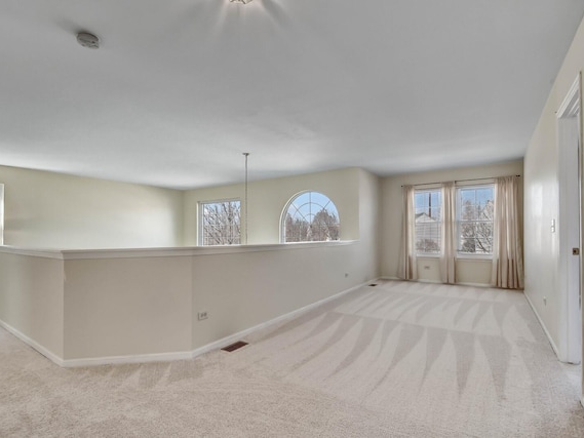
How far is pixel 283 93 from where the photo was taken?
10.0 feet

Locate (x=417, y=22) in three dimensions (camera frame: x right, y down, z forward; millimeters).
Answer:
(827, -1310, 2044)

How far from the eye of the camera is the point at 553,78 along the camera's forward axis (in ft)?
9.40

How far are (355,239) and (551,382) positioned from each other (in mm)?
4109

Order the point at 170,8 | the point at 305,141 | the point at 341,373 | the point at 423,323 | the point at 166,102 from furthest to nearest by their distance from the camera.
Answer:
the point at 305,141 → the point at 423,323 → the point at 166,102 → the point at 341,373 → the point at 170,8

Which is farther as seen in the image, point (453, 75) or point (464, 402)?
point (453, 75)

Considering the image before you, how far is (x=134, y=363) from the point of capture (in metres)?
2.73

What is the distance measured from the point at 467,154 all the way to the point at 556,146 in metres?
2.77

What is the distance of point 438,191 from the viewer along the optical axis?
22.7 ft

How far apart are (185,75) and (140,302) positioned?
6.99 ft

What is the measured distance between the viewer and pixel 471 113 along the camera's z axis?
3.64m

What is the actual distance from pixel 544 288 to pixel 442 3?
3.39 metres

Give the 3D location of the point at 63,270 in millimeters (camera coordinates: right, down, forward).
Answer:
(-2105, 471, 2665)

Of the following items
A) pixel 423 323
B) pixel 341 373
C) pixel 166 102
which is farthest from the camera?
pixel 423 323

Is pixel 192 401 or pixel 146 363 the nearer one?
pixel 192 401

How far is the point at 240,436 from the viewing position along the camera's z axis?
5.81ft

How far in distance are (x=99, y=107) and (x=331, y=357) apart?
3613 millimetres

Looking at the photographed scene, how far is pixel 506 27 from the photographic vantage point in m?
2.13

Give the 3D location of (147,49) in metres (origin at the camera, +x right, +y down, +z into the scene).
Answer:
(-1.10, -1.28, 2.23)

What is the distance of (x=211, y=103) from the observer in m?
3.23

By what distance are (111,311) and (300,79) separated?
278 centimetres

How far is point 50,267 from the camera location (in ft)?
9.34
